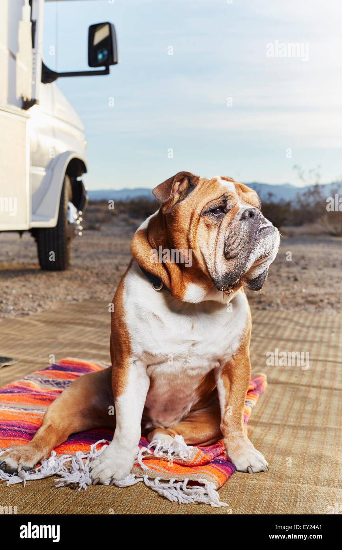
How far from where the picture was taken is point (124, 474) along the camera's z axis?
173 centimetres

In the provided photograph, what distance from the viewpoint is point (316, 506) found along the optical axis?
1.61 m

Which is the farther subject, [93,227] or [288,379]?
[93,227]

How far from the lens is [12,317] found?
4.55 m

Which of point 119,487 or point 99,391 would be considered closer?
point 119,487

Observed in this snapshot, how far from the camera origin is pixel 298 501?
5.41 ft

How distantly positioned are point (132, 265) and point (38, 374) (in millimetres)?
1260

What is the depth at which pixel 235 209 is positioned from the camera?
174 centimetres

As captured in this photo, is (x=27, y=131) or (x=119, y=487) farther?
(x=27, y=131)

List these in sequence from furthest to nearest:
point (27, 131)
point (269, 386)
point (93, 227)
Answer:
point (93, 227), point (27, 131), point (269, 386)

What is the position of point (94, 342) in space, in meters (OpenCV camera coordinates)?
(-0.56, 0.50, 3.72)

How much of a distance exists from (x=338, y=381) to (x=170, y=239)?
171cm

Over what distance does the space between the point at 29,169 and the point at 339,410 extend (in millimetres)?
2888

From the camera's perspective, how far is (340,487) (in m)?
1.75

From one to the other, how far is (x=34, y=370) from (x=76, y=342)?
2.22 ft

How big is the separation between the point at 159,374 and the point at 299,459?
678 mm

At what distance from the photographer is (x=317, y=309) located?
5355mm

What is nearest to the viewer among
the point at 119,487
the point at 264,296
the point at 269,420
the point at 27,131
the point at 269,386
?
the point at 119,487

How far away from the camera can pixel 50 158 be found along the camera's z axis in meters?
5.87

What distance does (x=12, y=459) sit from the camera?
5.81ft

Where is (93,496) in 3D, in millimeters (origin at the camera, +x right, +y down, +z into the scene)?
(-249, 712, 1626)

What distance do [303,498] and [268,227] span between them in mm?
904

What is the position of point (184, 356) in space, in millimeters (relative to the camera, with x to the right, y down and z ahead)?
(47, 289, 1796)
